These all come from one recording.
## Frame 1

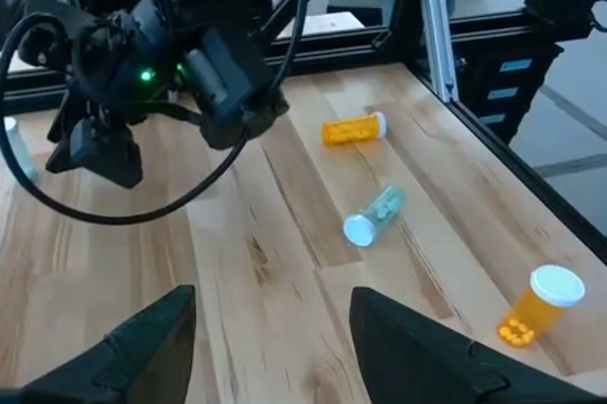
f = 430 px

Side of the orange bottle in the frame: right.
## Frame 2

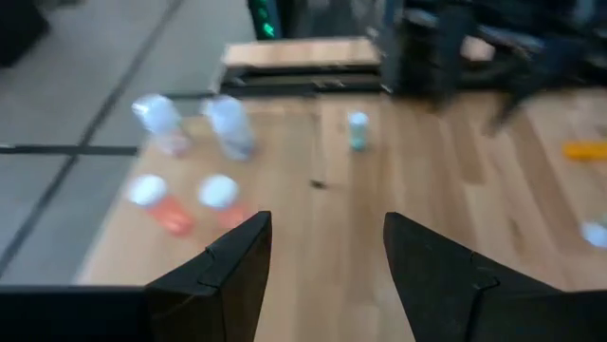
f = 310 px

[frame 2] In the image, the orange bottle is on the left.
